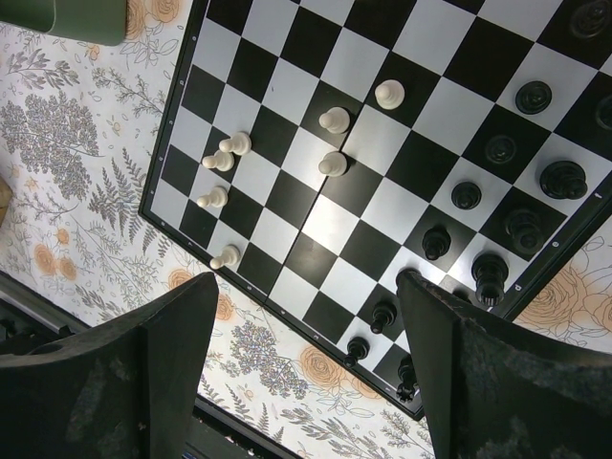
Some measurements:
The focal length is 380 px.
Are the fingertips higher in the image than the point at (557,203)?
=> no
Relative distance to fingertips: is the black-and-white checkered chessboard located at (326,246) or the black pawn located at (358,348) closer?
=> the black-and-white checkered chessboard
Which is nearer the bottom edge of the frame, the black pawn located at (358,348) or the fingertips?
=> the black pawn located at (358,348)
